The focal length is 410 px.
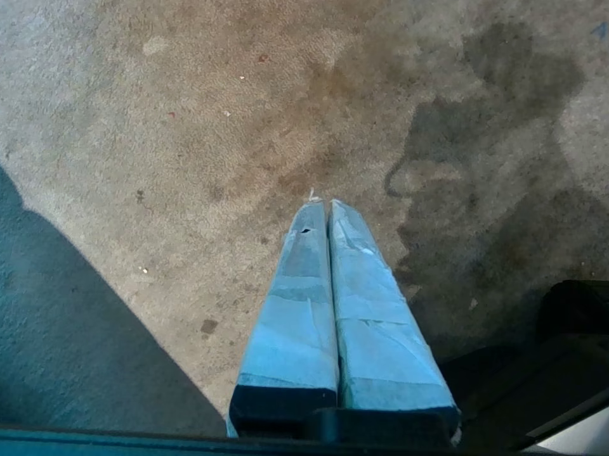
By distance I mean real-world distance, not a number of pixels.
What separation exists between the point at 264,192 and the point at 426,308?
9.71 inches

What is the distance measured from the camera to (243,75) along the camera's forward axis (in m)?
0.455

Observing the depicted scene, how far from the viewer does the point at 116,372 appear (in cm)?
53.0

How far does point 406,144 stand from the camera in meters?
0.474

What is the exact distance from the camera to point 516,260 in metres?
0.506

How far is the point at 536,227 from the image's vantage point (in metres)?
0.497

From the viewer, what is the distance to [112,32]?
0.443 meters

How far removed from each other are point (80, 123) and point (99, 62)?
72mm

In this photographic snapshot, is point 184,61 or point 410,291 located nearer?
point 184,61

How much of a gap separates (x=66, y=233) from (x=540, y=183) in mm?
567

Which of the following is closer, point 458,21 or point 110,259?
point 458,21

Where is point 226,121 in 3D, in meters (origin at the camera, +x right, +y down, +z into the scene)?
(-0.090, -0.120, 0.465)

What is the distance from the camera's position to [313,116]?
18.34 inches

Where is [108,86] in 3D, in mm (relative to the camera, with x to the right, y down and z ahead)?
(-222, -160, 455)

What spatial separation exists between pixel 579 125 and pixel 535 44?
0.104 m

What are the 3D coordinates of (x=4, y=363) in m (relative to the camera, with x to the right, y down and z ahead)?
(-0.402, 0.182, 0.526)

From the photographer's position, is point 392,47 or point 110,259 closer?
point 392,47

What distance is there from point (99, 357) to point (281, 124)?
38.3cm

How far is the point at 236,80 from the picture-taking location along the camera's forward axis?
1.497 feet

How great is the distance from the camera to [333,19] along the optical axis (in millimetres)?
445

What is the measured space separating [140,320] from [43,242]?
0.501ft
